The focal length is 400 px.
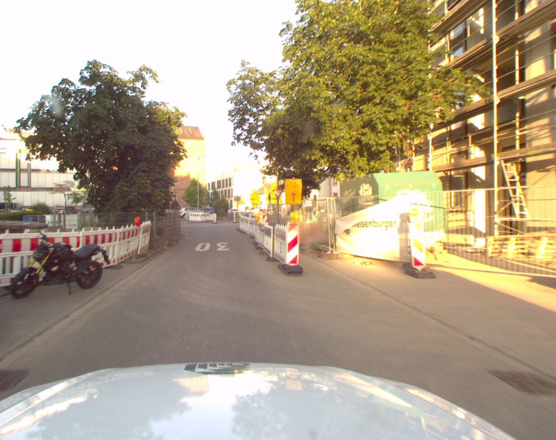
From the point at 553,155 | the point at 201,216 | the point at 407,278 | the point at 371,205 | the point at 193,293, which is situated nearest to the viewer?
the point at 193,293

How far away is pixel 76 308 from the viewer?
6115mm

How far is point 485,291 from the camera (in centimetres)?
821

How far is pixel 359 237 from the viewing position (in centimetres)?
1281

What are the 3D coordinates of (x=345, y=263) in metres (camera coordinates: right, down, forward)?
(1.87, 1.25, 12.31)

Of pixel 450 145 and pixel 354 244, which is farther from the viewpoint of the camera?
pixel 450 145

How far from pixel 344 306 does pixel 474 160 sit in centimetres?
1160

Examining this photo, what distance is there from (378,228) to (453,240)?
8853mm

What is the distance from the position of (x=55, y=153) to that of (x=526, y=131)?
17.0 metres

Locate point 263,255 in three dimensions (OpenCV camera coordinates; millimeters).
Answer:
(-649, 1221, 14212)

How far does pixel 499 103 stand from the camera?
15550mm

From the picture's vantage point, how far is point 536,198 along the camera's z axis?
14745 mm

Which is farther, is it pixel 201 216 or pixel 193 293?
pixel 201 216

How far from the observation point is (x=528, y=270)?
10689 millimetres

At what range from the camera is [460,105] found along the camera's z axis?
14.9 metres

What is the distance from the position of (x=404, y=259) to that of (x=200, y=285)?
573cm

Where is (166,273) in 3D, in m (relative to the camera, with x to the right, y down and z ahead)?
(-2.90, 1.35, 9.85)

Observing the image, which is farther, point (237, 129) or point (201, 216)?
point (201, 216)

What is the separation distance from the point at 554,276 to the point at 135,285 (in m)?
9.03

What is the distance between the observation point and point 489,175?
18.1 meters

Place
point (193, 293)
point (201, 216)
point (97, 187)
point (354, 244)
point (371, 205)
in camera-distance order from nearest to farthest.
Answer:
point (193, 293)
point (371, 205)
point (354, 244)
point (97, 187)
point (201, 216)

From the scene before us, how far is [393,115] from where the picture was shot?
14220 mm

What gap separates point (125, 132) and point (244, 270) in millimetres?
8137
